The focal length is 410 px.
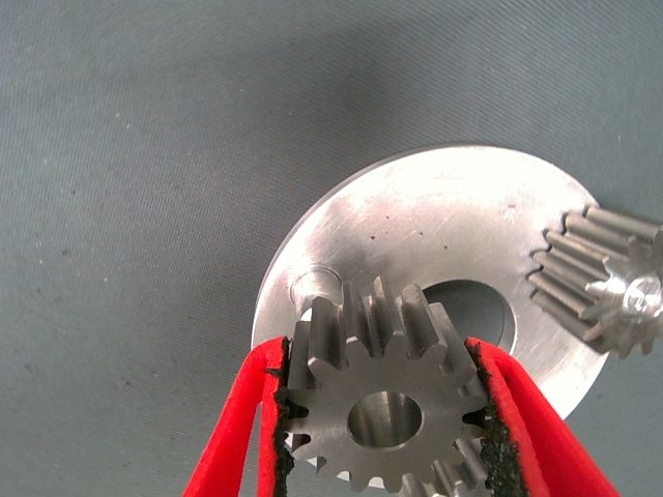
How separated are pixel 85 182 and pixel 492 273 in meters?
0.13

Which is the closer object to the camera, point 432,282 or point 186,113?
point 186,113

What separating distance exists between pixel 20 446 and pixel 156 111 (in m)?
0.12

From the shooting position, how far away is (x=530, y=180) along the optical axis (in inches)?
5.14

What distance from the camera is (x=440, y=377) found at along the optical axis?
7.8 cm

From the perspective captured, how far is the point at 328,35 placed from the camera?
113 millimetres

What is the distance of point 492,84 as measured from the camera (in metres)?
0.13

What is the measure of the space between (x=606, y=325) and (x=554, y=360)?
0.149 feet

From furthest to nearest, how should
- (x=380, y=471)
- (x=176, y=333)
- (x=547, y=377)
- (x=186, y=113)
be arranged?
(x=547, y=377) → (x=176, y=333) → (x=186, y=113) → (x=380, y=471)

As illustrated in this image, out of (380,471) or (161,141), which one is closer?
(380,471)

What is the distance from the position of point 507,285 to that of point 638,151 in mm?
68

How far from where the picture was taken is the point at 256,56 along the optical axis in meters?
0.11

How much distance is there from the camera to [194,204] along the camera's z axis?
0.12 m

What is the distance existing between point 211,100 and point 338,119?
0.120 feet

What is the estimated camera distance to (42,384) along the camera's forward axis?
0.436 ft

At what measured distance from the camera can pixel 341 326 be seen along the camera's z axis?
0.09 meters

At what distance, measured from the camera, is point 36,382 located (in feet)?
0.43

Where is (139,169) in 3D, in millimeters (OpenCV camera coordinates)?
(-57, -24, 116)

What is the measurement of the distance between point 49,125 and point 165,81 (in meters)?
0.03

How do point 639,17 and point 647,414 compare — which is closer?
point 639,17

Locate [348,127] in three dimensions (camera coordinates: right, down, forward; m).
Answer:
(0.003, -0.038, 0.122)

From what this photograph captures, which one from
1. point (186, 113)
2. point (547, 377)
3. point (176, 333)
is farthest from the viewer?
point (547, 377)

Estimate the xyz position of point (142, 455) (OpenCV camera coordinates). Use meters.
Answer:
(-0.073, 0.075, 0.149)
